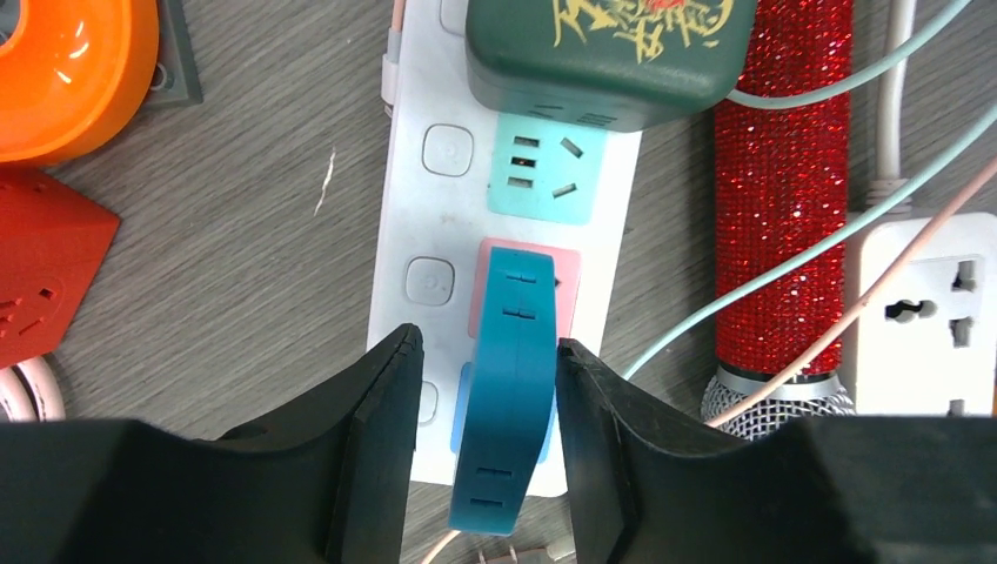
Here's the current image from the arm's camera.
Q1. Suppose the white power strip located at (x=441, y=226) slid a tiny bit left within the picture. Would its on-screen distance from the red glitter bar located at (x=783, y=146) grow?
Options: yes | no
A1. yes

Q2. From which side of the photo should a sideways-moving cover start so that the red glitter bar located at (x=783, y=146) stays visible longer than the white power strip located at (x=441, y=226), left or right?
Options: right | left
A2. left

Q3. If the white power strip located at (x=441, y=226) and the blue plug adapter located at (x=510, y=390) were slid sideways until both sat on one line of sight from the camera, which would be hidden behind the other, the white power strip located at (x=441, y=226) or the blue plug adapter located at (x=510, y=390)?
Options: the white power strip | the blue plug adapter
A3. the white power strip

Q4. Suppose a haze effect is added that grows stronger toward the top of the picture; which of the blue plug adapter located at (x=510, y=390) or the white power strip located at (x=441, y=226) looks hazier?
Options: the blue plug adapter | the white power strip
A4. the white power strip

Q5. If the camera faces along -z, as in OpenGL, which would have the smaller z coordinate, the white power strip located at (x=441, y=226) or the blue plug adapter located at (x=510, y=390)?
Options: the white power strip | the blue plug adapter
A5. the white power strip

